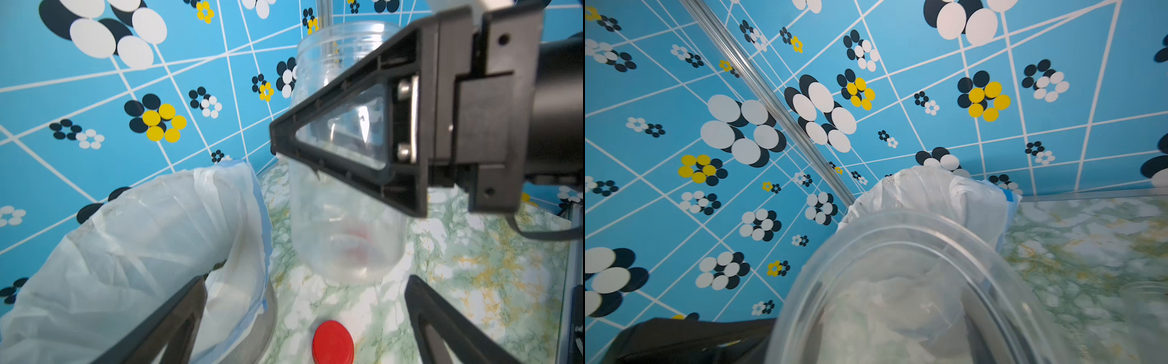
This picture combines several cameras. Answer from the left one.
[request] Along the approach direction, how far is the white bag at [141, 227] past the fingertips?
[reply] 0.180 metres ahead.
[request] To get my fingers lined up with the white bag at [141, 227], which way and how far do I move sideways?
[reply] Around 0.245 metres to the left.
